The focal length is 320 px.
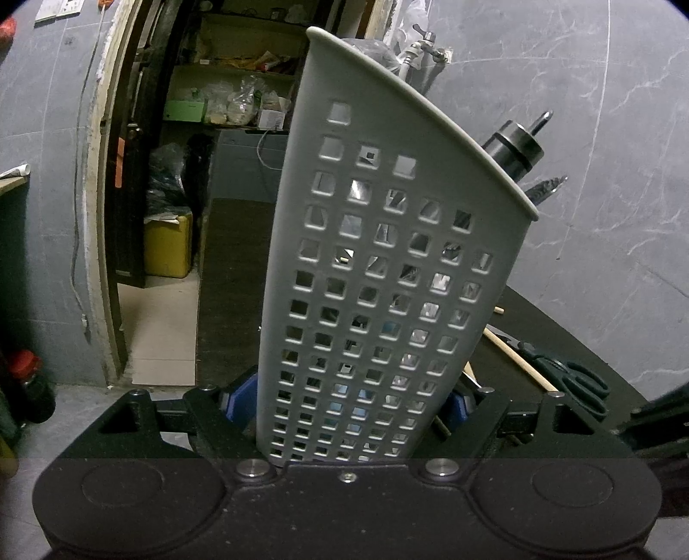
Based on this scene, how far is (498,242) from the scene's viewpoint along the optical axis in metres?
0.074

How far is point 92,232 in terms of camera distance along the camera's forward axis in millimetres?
674

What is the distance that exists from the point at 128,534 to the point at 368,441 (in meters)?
0.088

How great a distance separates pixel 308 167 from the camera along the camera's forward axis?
0.226ft

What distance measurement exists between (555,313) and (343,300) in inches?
19.18

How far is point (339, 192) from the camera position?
7.1cm

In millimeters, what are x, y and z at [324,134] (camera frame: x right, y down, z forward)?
(-5, -36, 65)

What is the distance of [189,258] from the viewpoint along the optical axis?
1626 mm

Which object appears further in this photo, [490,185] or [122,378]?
[122,378]

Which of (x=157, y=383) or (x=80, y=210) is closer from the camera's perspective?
(x=80, y=210)

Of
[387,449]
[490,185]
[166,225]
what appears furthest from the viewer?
[166,225]

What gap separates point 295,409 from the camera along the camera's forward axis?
10.2cm

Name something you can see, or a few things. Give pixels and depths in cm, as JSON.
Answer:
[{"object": "tilted utensil basket", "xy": [387, 267], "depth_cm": 7.9}]

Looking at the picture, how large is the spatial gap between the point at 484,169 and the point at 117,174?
167.7 centimetres

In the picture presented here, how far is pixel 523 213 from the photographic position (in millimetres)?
70

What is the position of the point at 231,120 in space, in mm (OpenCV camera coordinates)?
(-706, -1087, 1673)

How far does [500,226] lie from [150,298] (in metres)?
1.673

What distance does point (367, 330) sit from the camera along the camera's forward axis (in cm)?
8.8
